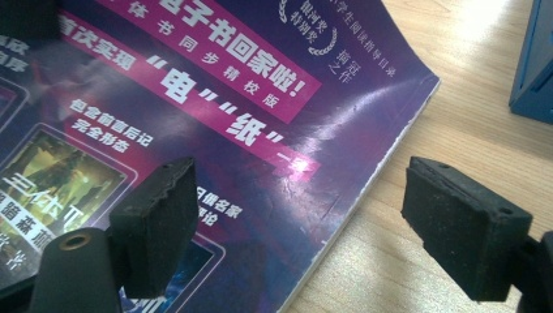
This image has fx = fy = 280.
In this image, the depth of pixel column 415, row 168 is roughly 3 inches.
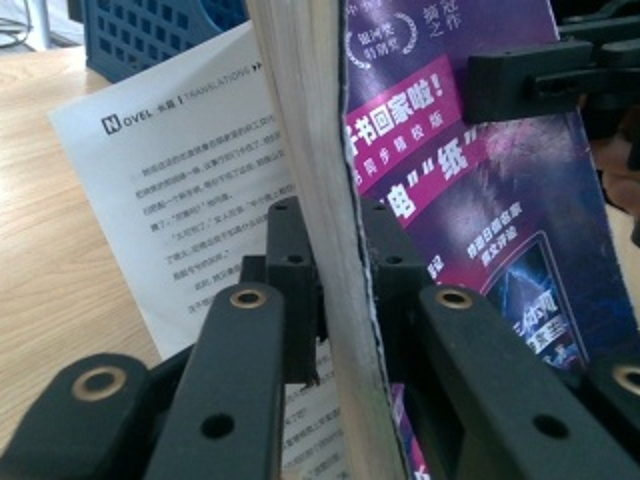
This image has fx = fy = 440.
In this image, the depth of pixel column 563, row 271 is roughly 7 inches.
